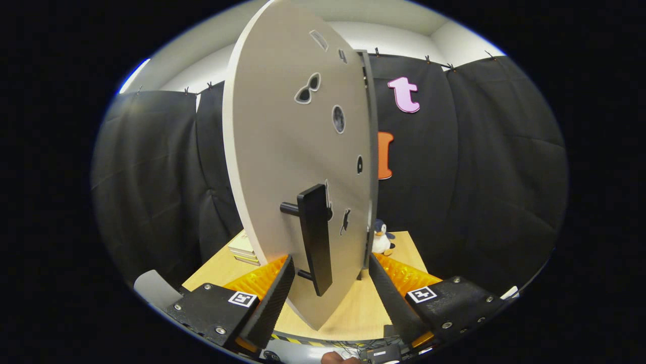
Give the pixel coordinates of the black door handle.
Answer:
(315, 237)

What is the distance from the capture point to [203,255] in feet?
2.88

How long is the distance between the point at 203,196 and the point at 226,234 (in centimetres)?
36.2

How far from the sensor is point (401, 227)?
0.94 meters

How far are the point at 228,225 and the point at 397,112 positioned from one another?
4.516ft

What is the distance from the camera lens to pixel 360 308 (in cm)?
41.4

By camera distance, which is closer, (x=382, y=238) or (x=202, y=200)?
(x=382, y=238)

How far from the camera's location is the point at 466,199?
2.487 feet

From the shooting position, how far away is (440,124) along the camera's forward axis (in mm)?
709

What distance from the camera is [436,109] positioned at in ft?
2.24

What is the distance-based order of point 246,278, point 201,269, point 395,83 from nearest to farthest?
1. point 246,278
2. point 201,269
3. point 395,83

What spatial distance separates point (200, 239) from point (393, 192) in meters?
1.36

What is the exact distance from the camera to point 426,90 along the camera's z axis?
65.8cm

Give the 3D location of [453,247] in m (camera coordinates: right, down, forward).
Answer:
(0.895, 0.482, 0.842)

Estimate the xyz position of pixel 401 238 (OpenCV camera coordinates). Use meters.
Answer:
(0.400, 0.307, 0.792)

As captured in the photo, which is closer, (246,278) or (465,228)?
(246,278)

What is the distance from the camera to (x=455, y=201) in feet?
2.61

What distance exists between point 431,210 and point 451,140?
49.9 cm
